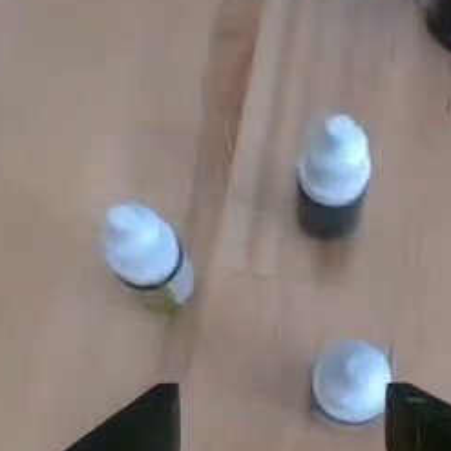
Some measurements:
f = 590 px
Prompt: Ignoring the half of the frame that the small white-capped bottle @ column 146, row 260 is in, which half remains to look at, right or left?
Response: right

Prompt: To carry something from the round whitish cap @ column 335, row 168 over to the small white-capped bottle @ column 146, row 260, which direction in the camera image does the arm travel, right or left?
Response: left

